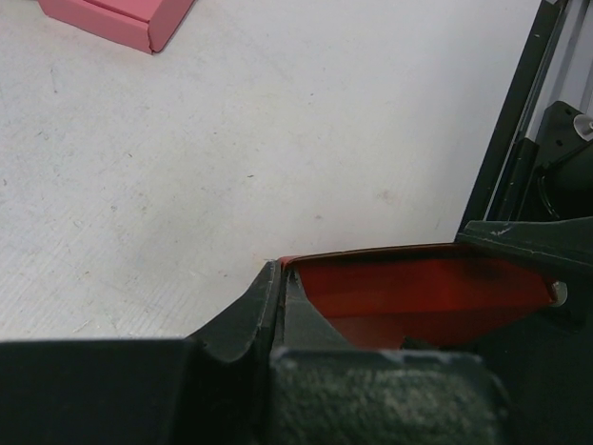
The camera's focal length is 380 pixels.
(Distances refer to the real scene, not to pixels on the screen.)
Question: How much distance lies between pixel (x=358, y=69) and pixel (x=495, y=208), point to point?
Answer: 0.155 m

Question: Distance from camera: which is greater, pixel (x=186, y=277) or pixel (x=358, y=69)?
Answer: Pixel (x=358, y=69)

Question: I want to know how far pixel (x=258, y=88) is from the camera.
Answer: 0.279 m

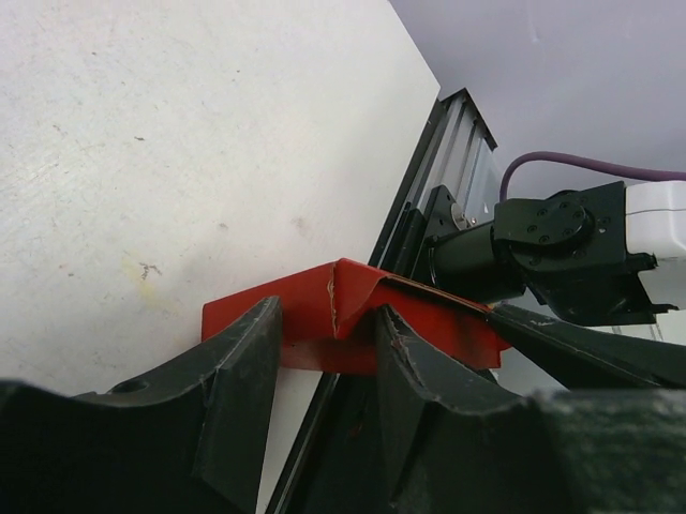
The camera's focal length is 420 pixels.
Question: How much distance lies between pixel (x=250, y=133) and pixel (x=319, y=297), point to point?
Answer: 0.138 m

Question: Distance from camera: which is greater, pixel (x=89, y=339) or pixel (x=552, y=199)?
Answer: Pixel (x=552, y=199)

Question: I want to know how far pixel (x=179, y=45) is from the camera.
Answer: 0.219 m

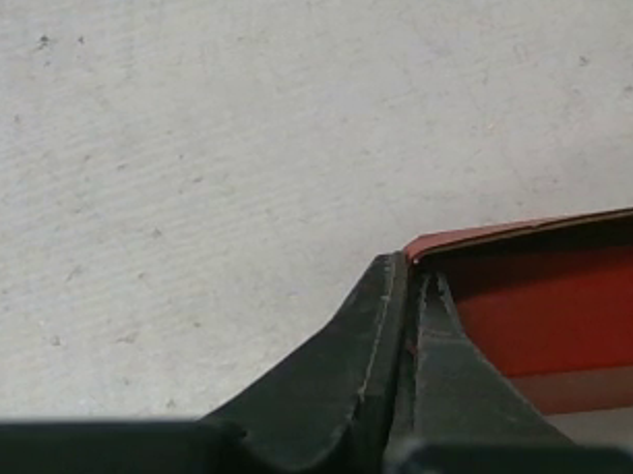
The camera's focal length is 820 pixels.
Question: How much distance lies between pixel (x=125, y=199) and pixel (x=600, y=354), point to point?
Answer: 0.154 m

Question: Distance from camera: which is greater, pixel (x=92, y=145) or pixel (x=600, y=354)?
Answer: Pixel (x=92, y=145)

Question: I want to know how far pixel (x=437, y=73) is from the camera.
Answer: 0.260 m

